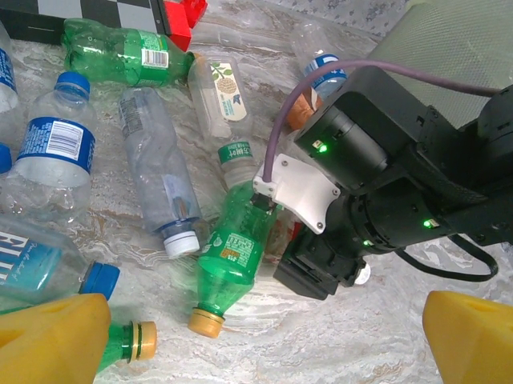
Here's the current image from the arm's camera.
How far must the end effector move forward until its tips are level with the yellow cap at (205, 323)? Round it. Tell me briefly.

Something like 13 cm.

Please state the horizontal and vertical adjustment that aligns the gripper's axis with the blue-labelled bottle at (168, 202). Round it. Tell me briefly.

You'd move 9 cm to the left and 7 cm down.

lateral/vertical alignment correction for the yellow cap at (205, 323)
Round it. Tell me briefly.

Shift 5 cm to the left and 15 cm down.

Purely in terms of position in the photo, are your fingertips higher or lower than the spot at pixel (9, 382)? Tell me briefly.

The fingertips are higher in the photo.

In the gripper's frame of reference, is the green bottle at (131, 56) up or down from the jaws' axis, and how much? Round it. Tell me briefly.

Just 6 cm up.

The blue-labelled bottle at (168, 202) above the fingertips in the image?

Yes.

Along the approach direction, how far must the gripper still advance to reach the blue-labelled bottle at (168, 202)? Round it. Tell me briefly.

Around 20 cm forward.

